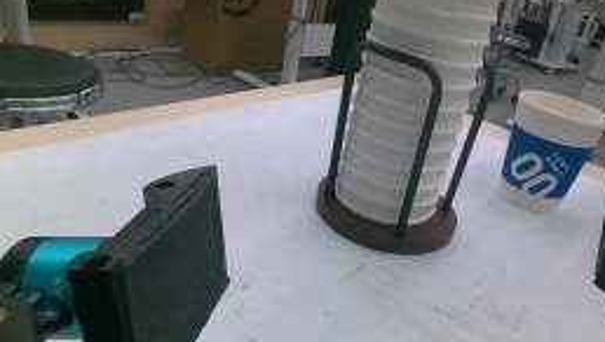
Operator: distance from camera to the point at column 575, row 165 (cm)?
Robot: 40.5 cm
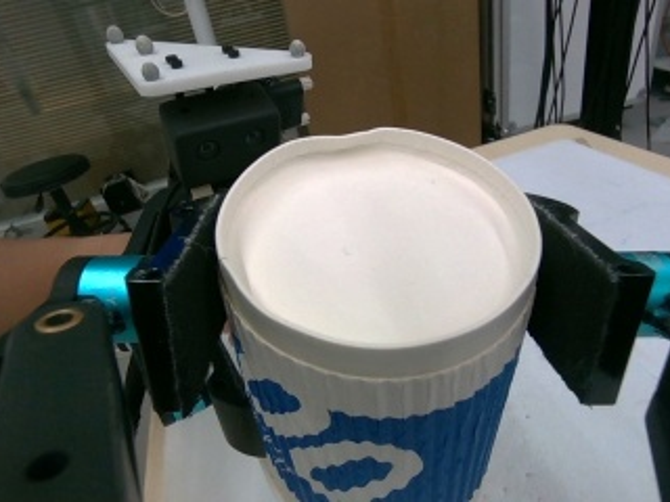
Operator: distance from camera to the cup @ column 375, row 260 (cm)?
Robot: 8.7 cm
